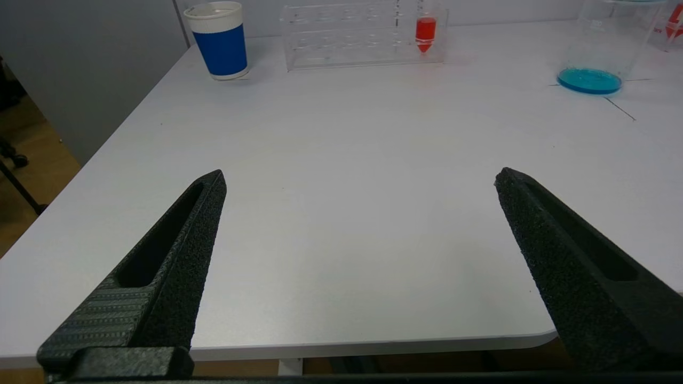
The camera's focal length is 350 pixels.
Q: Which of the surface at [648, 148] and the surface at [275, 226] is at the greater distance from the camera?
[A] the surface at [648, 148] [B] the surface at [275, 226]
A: A
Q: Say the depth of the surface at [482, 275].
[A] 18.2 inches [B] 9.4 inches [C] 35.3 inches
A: B
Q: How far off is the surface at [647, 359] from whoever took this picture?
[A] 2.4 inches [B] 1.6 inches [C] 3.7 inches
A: A
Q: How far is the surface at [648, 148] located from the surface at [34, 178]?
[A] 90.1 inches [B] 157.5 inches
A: A
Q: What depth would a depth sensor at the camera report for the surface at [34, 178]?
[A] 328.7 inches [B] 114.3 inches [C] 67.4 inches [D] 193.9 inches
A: C
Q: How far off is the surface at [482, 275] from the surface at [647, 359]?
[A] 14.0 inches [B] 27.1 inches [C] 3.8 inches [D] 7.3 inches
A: D
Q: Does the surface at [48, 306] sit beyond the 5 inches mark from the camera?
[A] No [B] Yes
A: B
